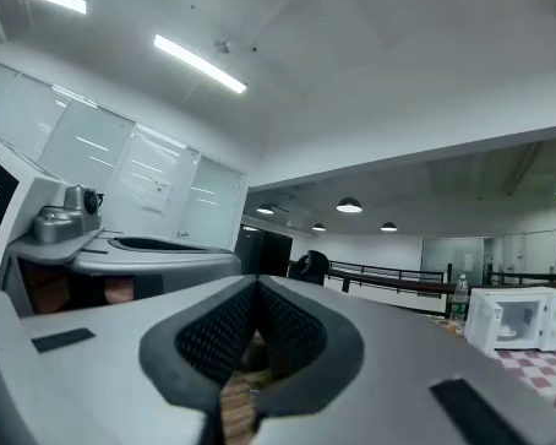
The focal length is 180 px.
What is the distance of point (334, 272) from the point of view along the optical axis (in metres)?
1.77

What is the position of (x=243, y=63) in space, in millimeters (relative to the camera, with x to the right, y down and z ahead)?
(-487, -2359, 2108)

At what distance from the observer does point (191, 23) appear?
1.43 metres

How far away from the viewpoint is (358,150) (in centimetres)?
195.1

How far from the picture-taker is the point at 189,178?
8.526 ft

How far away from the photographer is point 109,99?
5.378 feet

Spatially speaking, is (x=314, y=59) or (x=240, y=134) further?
(x=240, y=134)

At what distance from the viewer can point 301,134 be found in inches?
106.84

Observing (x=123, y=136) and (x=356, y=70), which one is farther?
(x=356, y=70)

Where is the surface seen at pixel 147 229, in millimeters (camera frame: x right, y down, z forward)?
(-1798, 159, 2240)

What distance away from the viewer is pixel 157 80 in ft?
6.61

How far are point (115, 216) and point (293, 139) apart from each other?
2893 mm

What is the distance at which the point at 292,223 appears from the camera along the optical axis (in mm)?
6785

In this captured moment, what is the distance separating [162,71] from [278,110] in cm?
216.1

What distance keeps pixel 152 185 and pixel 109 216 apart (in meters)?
0.72

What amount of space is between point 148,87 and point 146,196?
1.75 m

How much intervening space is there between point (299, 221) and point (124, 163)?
585.1 cm

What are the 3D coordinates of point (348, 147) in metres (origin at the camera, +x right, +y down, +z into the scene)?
(0.867, -0.874, 2.059)

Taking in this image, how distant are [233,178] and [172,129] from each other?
4.369 ft

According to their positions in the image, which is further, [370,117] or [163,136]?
[163,136]

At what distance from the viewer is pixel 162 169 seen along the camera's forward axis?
7.553ft
